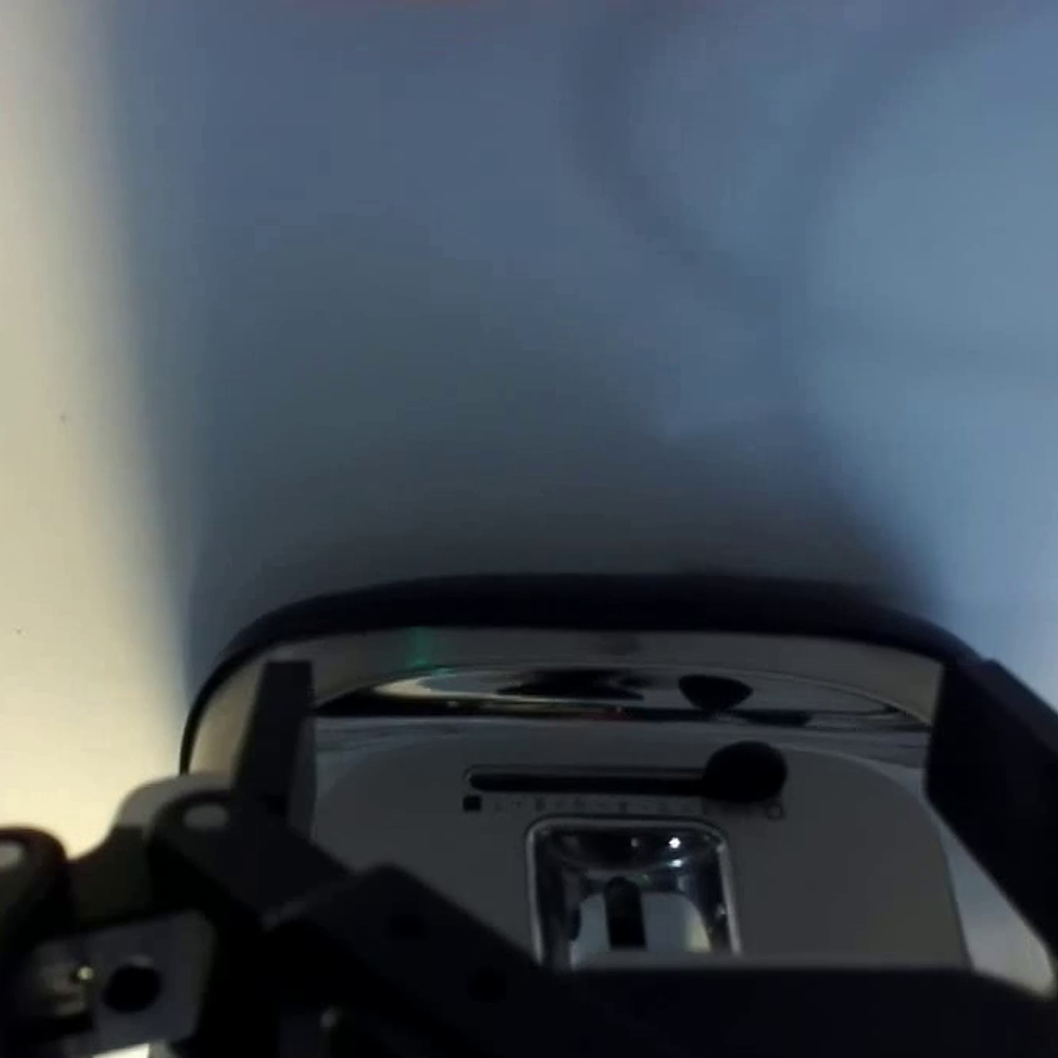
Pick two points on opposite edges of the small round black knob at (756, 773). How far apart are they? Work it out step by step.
Actual size ≈ 1.4 cm
Edges: (703, 773), (786, 773)
Apparent size = 786 − 703 = 83 px
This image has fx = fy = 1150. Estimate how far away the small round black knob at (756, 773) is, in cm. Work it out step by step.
Distance = focal length × actual size ÷ apparent size = 1150 × 1.4 ÷ 83 = 19.4 cm
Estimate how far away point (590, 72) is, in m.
0.17
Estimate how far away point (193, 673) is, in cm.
26.5
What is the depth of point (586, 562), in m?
0.24
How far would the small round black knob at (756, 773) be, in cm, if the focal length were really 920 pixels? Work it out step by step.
Distance = focal length × actual size ÷ apparent size = 920 × 1.4 ÷ 83 = 15.5 cm
